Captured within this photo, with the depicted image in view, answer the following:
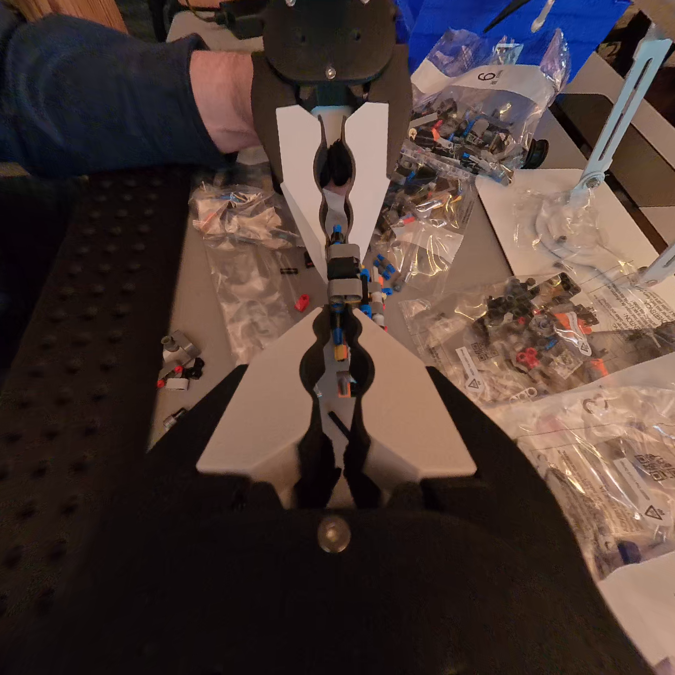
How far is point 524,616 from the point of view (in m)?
0.041

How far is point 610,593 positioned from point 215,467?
23.9 cm

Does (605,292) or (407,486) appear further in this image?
(605,292)

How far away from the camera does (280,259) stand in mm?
275

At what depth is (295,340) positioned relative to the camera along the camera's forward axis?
0.349ft

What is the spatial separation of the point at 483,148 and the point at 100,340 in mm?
446

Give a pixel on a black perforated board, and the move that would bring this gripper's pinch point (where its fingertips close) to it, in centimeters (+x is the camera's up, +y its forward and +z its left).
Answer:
(91, 292), offset (2.1, 7.5, 19.8)

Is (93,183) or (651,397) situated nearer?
(651,397)

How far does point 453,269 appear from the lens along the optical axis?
0.284 metres

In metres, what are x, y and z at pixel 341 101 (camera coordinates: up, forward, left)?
(0.143, 0.171, -0.002)

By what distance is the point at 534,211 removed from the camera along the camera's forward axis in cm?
31.6

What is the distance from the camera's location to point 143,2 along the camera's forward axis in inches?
79.38

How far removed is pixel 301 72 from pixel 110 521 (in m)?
0.207

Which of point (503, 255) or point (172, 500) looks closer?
point (172, 500)

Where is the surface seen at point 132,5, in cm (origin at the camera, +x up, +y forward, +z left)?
(234.7, 199.9, 144.8)

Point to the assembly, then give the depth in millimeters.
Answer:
(343, 270), 131 millimeters

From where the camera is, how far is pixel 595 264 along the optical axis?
0.894 ft

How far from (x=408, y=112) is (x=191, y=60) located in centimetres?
21.3

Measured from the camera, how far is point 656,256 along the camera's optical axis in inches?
11.90
